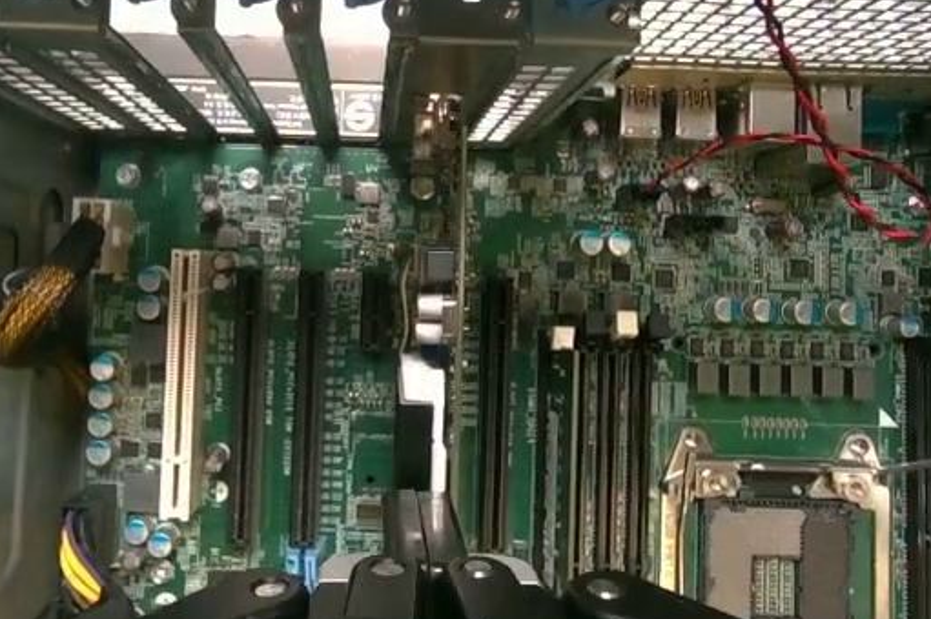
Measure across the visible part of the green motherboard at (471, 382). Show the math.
True span ≈ 27.3 cm
Edge pixels: (96, 351), (904, 419)
Span in pixels = √((904 - 96)² + (419 - 351)²) = 811 px
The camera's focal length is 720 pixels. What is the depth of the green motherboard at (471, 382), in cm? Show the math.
Distance = focal length × true span / span in pixels = 720 × 27.3 / 811 = 24.2 cm
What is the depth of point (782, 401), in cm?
23.9
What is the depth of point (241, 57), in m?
0.16
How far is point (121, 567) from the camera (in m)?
0.23
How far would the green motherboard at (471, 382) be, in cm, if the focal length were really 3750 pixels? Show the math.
Distance = focal length × true span / span in pixels = 3750 × 27.3 / 811 = 126.2 cm
